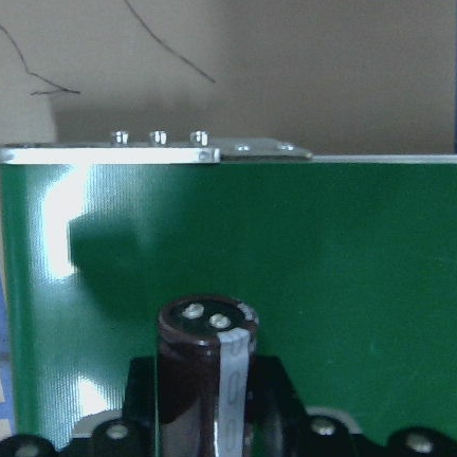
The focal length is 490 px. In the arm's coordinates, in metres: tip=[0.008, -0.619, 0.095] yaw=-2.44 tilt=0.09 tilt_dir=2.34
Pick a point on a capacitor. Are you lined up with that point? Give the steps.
Capacitor: at (207, 379)
Where the gripper would land: (203, 386)
Offset right in the picture ≈ -0.001 m
Offset up in the picture ≈ 0.016 m
Picture right, in the arm's axes = (cos(yaw), sin(yaw)) = (cos(-2.44), sin(-2.44)) = (-0.764, -0.645)
Picture up, in the arm's axes = (-sin(yaw), cos(yaw)) = (0.645, -0.764)
Move = offset right × picture right + offset up × picture up = -0.001 × (-0.764, -0.645) + 0.016 × (0.645, -0.764) = (0.011, -0.012) m
Goal = tip + move = (0.008, -0.619) + (0.011, -0.012) = (0.019, -0.631) m
Distance to move = √(0.011² + (-0.012)²) = 0.016 m
Lined up (within 0.02 m)? 0.016 < 0.02, so yes
